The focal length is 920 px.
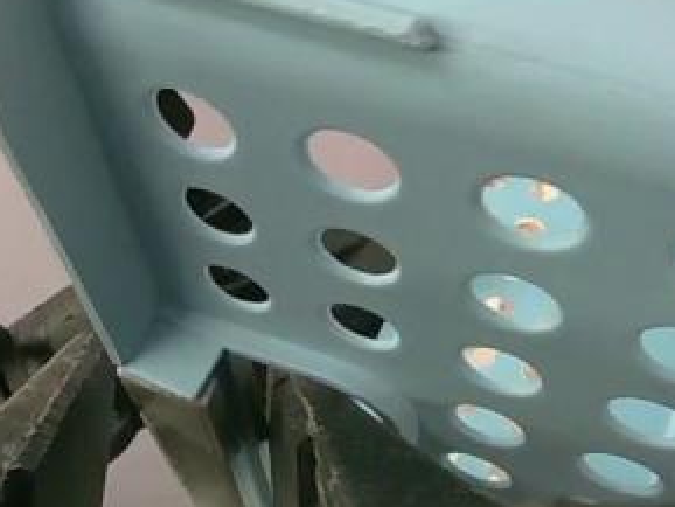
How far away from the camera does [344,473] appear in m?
0.088

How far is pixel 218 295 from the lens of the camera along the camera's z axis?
0.380ft

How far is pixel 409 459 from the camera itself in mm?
94

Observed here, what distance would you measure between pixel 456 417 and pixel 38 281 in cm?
57.6

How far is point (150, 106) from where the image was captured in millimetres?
88

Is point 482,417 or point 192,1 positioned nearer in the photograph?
point 192,1

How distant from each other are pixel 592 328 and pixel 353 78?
3.4 cm

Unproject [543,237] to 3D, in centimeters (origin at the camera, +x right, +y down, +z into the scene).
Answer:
(1.7, -0.1, 8.1)

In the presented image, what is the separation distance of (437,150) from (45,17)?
0.124ft

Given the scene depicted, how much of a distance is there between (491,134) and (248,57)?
21 mm

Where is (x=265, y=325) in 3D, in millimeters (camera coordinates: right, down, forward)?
(-10, 9, 119)

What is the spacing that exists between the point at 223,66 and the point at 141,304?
1.96 inches

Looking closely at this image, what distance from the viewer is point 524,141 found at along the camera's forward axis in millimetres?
72

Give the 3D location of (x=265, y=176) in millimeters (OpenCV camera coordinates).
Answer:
(-7, -7, 88)

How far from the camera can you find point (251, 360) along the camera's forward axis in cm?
13.1

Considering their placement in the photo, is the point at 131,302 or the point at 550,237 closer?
the point at 550,237

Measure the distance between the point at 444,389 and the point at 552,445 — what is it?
14 mm

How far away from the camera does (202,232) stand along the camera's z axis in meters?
0.105

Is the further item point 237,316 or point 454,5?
point 237,316

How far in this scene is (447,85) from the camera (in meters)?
0.071

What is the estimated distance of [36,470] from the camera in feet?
0.312
